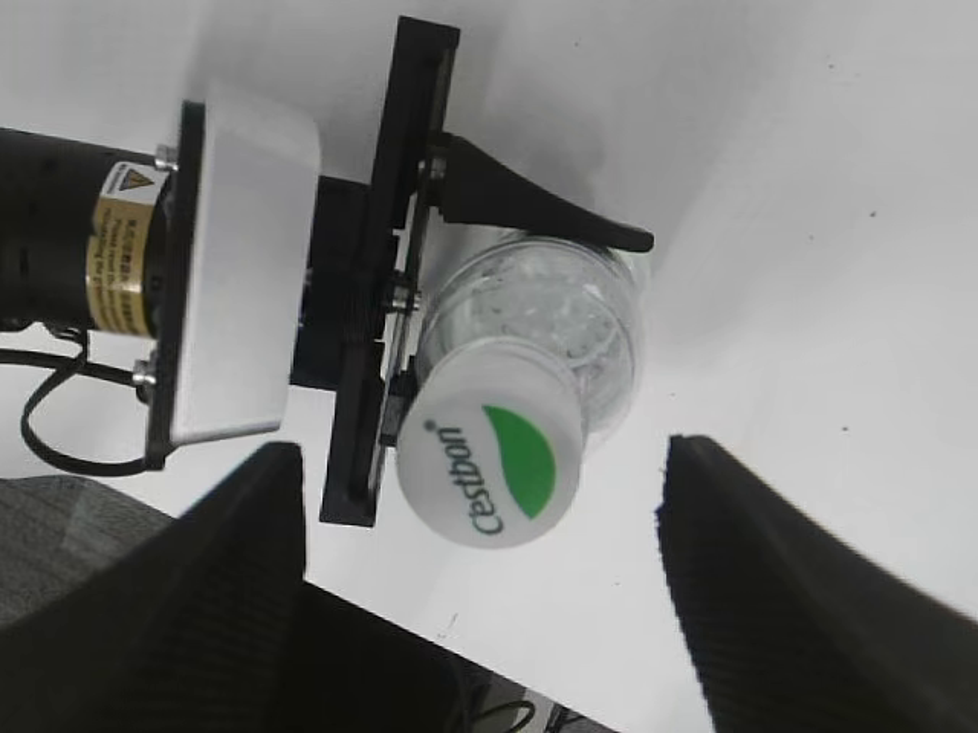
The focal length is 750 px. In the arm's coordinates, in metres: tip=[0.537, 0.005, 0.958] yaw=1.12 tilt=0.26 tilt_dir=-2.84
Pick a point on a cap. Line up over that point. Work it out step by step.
Cap: pixel (492, 460)
Spot straight below the gripper: (491, 479)
Error right in the picture ≈ 0.000 m
Error up in the picture ≈ 0.004 m
Picture right, in the arm's axes = (cos(yaw), sin(yaw)) = (cos(1.12), sin(1.12)) = (0.436, 0.900)
Picture up, in the arm's axes = (-sin(yaw), cos(yaw)) = (-0.900, 0.436)
Move = error right × picture right + error up × picture up = 0.000 × (0.436, 0.900) + 0.004 × (-0.900, 0.436) = (-0.004, 0.002) m
Target = tip + move = (0.537, 0.005) + (-0.004, 0.002) = (0.533, 0.007) m
Distance to move = √((-0.004)² + 0.002²) = 0.004 m
Lined up before the move (within 0.02 m)? 0.004 < 0.02, so yes
